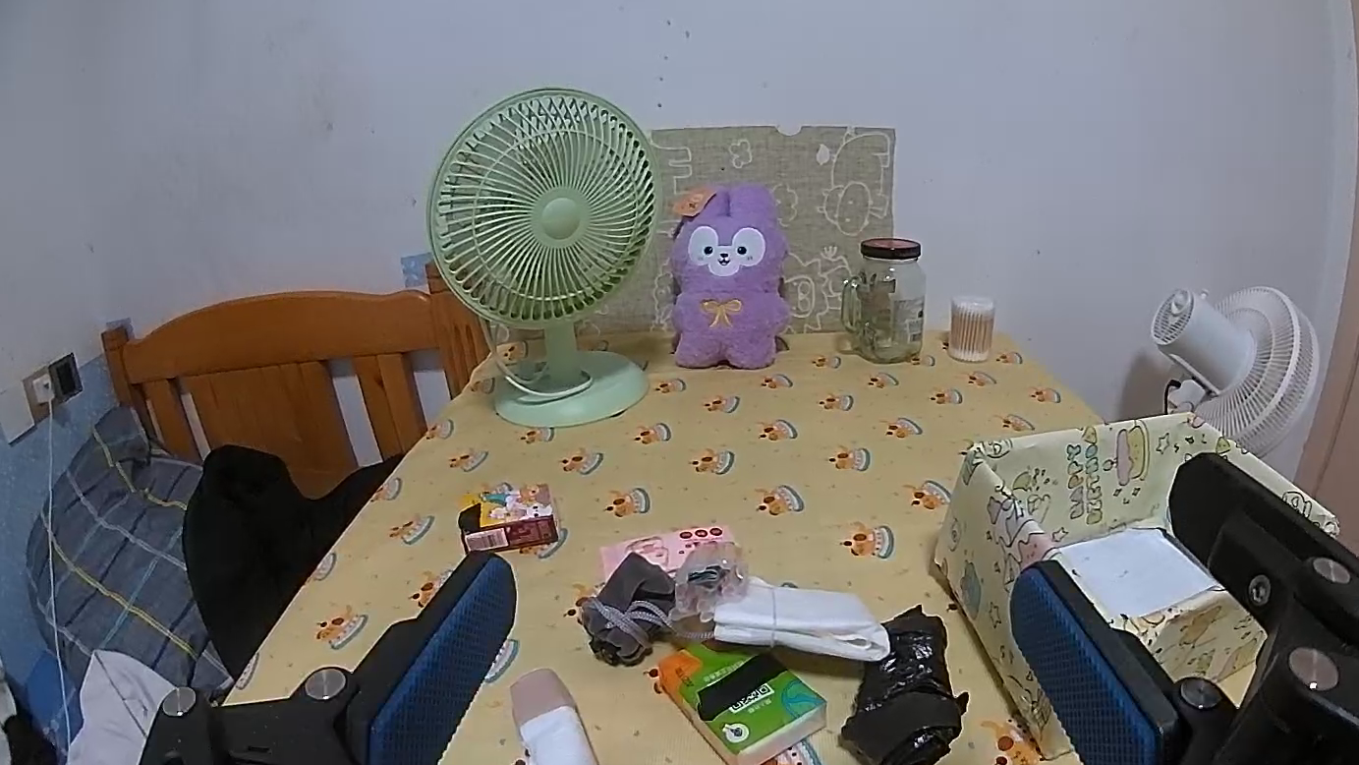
In pixel coordinates with the origin at the top-left and y increasing downward, which has the smaller y value: the purple plush toy or the green tissue pack? Answer in JSON. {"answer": "the purple plush toy"}
If you index the photo as a matrix with rows counted from the top, does the green tissue pack sit in an earlier row than the purple plush toy? Answer in JSON. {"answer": "no"}
Could the robot's hand less easily wrap fully around the green tissue pack than around the purple plush toy? Answer in JSON. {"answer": "no"}
As a diptych made by cutting this image in two, which panel omits the crumpled black plastic bag @ 905,707, right or left? Answer in JSON. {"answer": "left"}
Suppose the purple plush toy gets the label 'larger item' and the crumpled black plastic bag @ 905,707 gets 'smaller item'. Is that labeling mistaken? Answer in JSON. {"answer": "no"}
